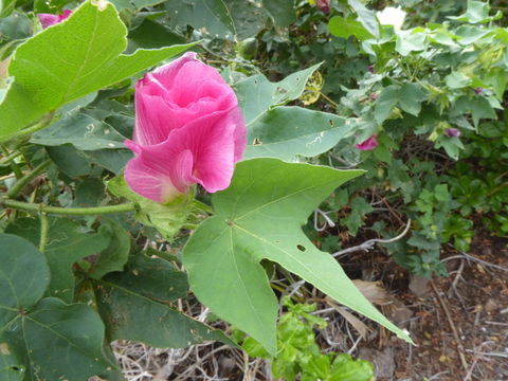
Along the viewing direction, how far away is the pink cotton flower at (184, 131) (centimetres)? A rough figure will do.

33 cm.

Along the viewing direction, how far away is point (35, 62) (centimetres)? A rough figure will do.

30 cm.

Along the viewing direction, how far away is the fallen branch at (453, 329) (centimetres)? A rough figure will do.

99 cm.

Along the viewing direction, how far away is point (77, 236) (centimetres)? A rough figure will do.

42 cm.

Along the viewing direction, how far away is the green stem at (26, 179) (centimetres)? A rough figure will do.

43 cm.

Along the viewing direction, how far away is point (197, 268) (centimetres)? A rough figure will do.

35 cm.

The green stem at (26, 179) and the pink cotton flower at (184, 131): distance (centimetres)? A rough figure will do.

15 cm.

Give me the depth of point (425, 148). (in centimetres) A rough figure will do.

110 cm.

